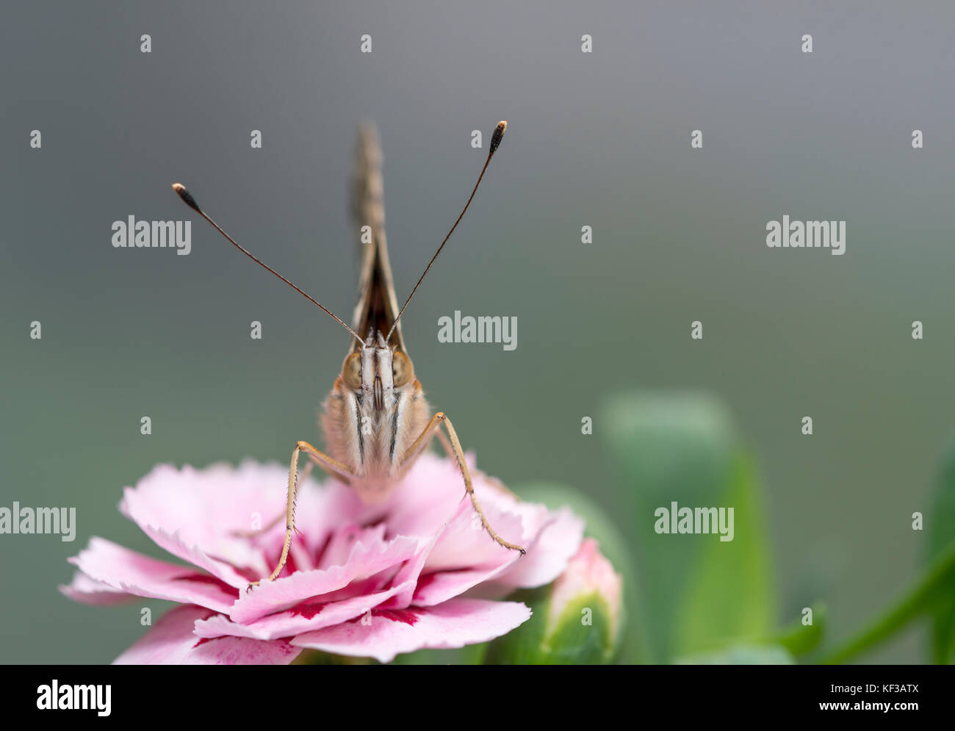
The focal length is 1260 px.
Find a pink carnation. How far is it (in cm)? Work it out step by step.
Position in the image: (328, 565)
Edges: (61, 588), (577, 549)
Span in the image = sqrt((577 - 61)^2 + (588 - 549)^2) = 517 px
Physical span: about 2.7 cm
Distance = focal length * physical span / span in the image = 1260 * 2.7 / 517 = 6.6 cm
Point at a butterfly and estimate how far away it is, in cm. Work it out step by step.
Position in the image: (375, 366)
Edges: (372, 129), (375, 499)
Span in the image = sqrt((375 - 372)^2 + (499 - 129)^2) = 370 px
Physical span: about 2.2 cm
Distance = focal length * physical span / span in the image = 1260 * 2.2 / 370 = 7.5 cm
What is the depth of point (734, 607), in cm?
8.3
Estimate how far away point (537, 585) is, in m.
0.065
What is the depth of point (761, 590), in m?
0.083
